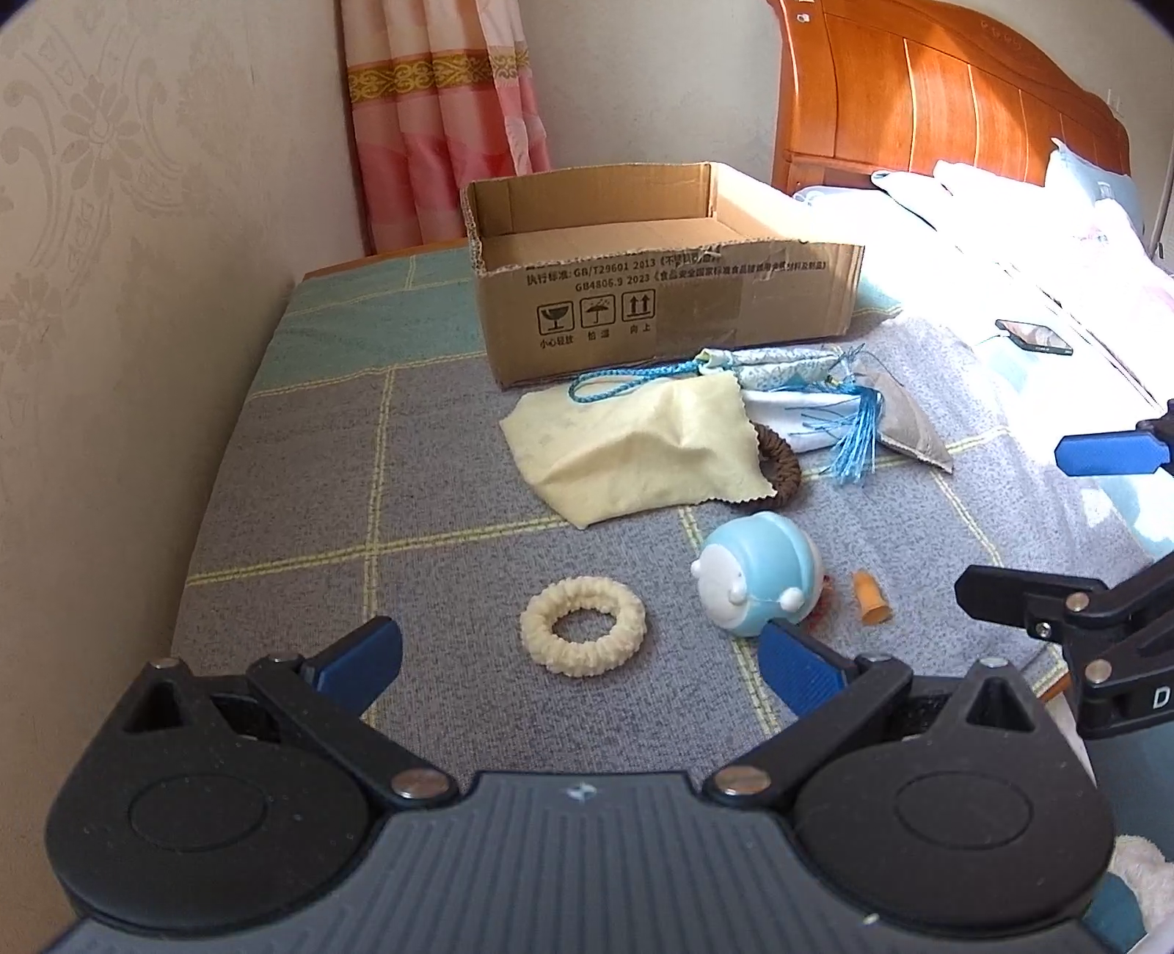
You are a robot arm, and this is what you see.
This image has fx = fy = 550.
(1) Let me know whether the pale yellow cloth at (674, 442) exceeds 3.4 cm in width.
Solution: yes
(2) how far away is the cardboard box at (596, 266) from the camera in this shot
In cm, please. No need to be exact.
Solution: 27 cm
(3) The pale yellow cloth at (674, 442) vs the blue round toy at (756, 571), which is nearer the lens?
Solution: the blue round toy
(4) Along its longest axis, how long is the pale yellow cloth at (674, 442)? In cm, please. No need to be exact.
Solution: 11 cm
